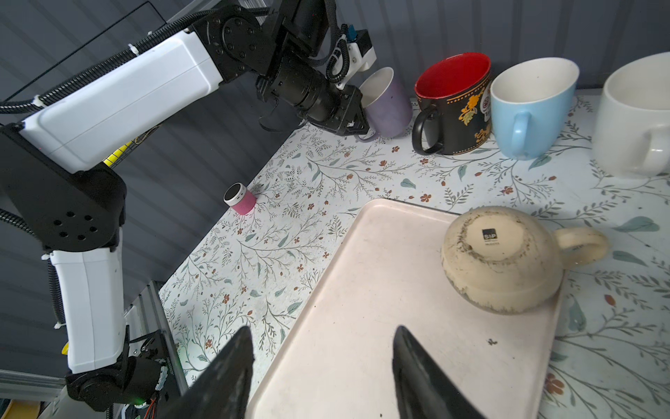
<question>Suppose a leash fixed at the camera lets a toy go as far as the beige mug located at column 500, row 261 at most. Could the toy get to the red mug located at column 453, row 105?</question>
<answer>No.</answer>
<question>Would a small move of the gripper to the camera's right take it farther from the lavender mug located at column 386, row 105?</question>
<answer>No.</answer>
<question>Suppose someone insists the beige mug located at column 500, row 261 is not closer to the camera than the red mug located at column 453, row 105. Are they wrong or right?</question>
<answer>Wrong.</answer>
<question>If you're looking at the beige mug located at column 500, row 261 in the image and want to look at the lavender mug located at column 386, row 105 next, which way do you shift your gaze, left or right?</question>
<answer>Left.</answer>
<question>If I rotate the picture 90 degrees clockwise, is the gripper above or below the red mug located at column 453, row 105?</question>
<answer>Above.</answer>
